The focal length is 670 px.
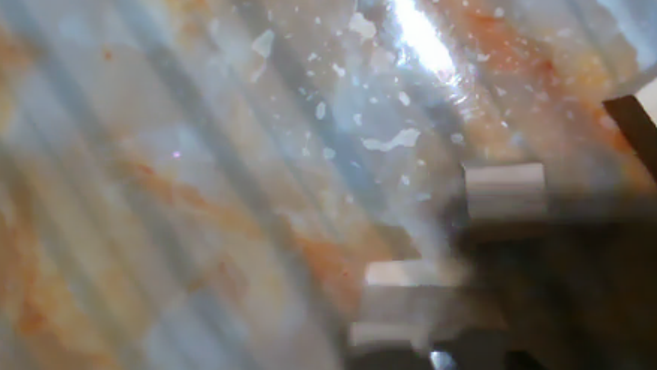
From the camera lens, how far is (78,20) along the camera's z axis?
0.309 meters

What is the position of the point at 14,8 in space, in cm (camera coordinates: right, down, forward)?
(-13.9, -7.8, 31.3)

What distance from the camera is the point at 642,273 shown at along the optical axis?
0.928 ft

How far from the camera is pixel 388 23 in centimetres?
28.8

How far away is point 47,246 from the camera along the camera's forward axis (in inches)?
12.59

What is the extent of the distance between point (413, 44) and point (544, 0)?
0.183 ft

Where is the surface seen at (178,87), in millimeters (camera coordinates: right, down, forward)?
(-66, -43, 305)

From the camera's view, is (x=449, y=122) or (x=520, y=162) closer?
(x=520, y=162)

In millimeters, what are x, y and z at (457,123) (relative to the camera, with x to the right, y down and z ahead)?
(55, -26, 288)

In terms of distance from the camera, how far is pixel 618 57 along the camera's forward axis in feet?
0.906

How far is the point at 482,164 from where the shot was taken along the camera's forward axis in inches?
11.34

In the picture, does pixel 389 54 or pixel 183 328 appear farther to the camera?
pixel 183 328

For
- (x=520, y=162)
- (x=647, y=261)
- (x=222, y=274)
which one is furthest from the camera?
(x=222, y=274)

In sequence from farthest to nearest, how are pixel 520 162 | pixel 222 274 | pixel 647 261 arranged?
1. pixel 222 274
2. pixel 647 261
3. pixel 520 162

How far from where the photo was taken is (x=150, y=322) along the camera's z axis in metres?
0.316

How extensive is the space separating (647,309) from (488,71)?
12.3cm

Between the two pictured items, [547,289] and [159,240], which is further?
[159,240]

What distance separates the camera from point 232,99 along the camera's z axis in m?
0.302

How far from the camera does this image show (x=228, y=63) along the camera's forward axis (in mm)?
300

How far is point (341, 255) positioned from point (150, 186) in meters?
0.092

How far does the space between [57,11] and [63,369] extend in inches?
6.43

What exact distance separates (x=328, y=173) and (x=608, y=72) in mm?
125

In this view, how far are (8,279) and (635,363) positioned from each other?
287 mm
